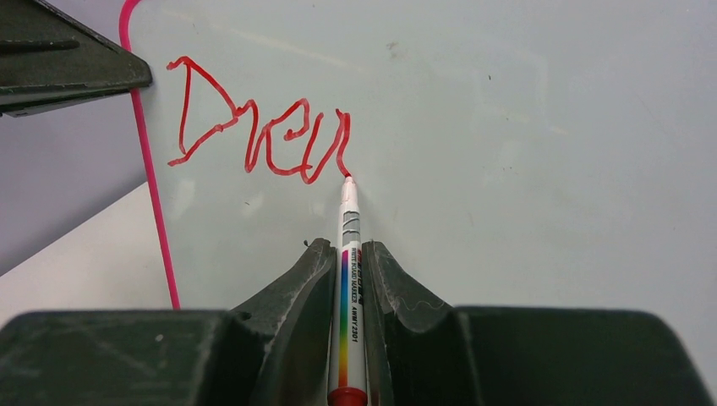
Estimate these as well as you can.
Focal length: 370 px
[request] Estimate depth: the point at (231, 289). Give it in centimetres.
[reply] Around 24 cm.
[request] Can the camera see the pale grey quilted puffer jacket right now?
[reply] No.
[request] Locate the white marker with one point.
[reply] (348, 211)
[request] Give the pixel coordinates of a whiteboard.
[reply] (525, 127)
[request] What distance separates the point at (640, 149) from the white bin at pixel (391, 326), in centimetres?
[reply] I can't spot any white bin.
